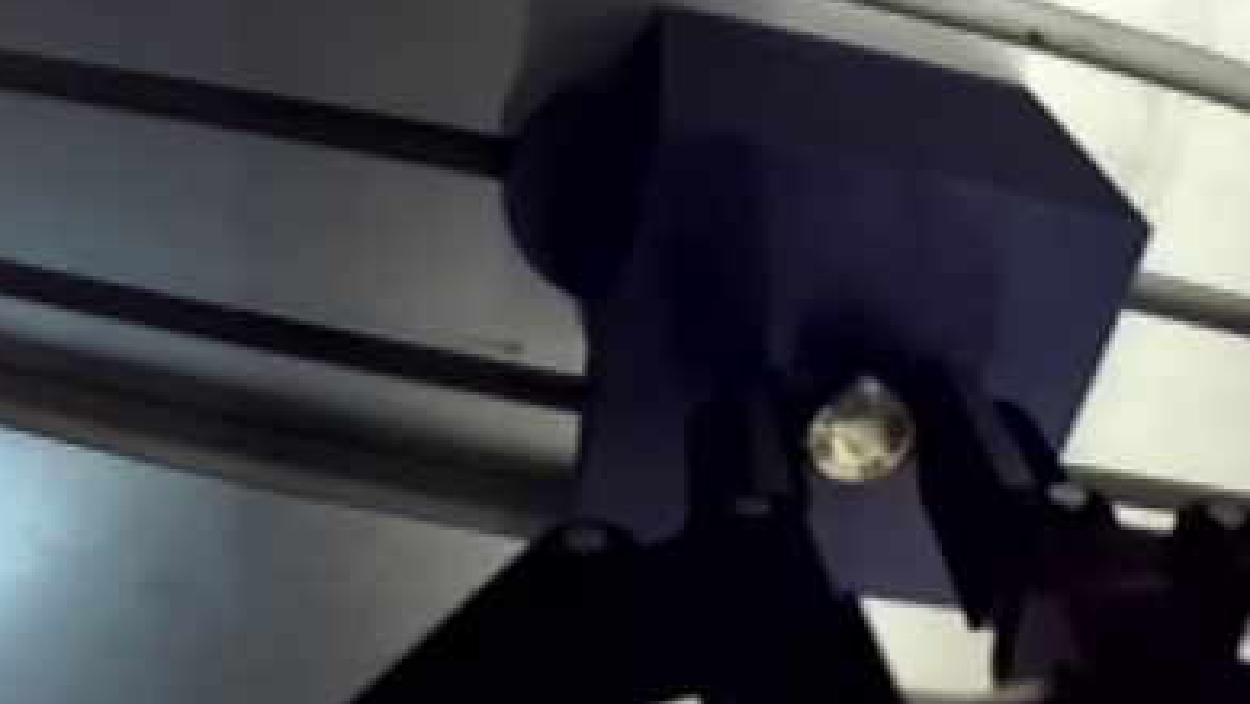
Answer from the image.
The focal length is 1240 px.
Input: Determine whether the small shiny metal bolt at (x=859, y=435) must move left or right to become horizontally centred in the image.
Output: left
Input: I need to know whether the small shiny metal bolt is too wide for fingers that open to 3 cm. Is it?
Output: Nope
